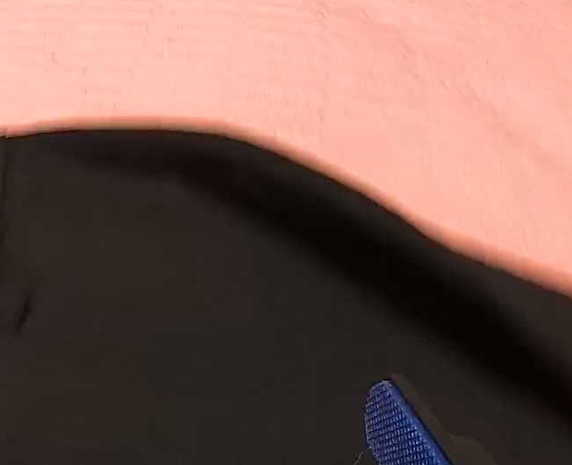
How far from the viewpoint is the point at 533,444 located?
0.21 meters

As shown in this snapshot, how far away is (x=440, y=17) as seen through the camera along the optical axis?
1.228 ft

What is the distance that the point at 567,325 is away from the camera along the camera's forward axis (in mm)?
241

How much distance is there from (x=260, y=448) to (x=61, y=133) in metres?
0.20

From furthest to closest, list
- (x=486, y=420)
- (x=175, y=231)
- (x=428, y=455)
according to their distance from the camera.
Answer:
(x=175, y=231) > (x=486, y=420) > (x=428, y=455)

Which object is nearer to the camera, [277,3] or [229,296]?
[229,296]

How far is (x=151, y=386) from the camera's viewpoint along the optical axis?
216mm

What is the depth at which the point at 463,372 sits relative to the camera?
22.6cm

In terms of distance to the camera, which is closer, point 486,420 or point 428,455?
point 428,455

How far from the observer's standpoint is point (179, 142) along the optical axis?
0.912ft

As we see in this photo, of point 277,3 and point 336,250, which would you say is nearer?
point 336,250

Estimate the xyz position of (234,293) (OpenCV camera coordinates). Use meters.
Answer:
(-0.023, 0.028, 0.245)

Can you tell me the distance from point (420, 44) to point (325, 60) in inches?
2.92

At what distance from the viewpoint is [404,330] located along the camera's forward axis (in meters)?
0.23

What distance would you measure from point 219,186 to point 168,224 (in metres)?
0.03

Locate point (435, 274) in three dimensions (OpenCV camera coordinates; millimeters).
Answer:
(70, 19, 247)

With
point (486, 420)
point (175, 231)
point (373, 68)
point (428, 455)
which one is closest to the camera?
point (428, 455)

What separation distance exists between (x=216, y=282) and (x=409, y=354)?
9.3 cm

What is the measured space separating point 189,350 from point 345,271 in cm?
7.8

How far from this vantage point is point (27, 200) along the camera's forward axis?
0.26 m

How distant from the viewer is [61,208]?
263mm

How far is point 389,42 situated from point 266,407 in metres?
0.25

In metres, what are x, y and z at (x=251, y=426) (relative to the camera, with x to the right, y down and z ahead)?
(-0.012, 0.077, 0.208)
